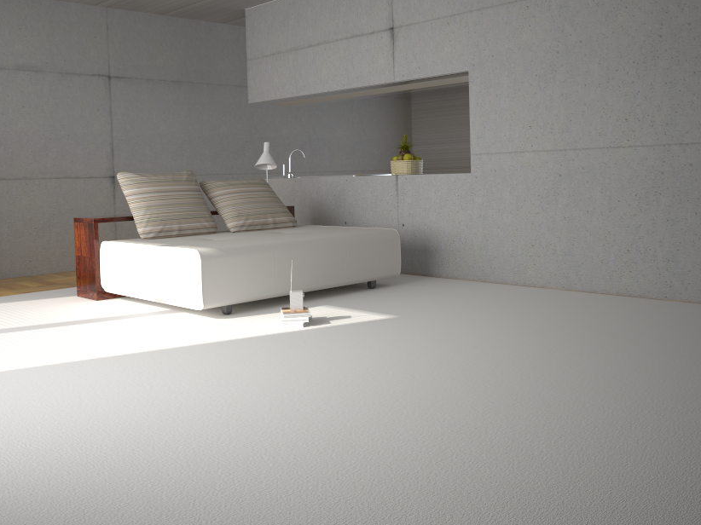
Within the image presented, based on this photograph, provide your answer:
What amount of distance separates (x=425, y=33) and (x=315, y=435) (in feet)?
16.9

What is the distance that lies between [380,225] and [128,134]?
140 inches

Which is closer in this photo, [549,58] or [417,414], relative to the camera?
[417,414]

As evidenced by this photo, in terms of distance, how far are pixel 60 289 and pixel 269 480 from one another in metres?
5.42

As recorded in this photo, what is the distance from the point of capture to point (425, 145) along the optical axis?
41.6ft

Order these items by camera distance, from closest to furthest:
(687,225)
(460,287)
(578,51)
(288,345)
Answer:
(288,345) < (687,225) < (578,51) < (460,287)

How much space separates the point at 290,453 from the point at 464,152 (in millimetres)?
9772

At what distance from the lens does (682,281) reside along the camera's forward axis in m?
5.69

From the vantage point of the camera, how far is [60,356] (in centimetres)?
454

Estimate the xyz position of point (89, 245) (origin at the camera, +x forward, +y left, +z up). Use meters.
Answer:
(6.63, 2.29, 0.16)

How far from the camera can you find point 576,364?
13.1ft

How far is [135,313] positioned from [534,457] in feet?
13.0

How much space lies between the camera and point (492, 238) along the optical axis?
6906 millimetres

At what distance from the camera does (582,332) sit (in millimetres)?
4750

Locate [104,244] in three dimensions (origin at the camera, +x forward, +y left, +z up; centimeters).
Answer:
(651, 212, 16)

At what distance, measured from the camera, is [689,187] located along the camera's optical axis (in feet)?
18.3

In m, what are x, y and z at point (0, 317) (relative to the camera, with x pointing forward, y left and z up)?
(5.93, 2.73, -0.42)

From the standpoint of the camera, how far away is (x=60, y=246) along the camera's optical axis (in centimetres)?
877

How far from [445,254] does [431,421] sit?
4.26 meters

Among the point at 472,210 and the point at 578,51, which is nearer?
the point at 578,51

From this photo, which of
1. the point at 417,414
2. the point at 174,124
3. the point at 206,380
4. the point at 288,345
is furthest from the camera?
the point at 174,124

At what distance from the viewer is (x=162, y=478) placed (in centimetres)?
267

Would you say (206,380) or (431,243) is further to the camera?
(431,243)
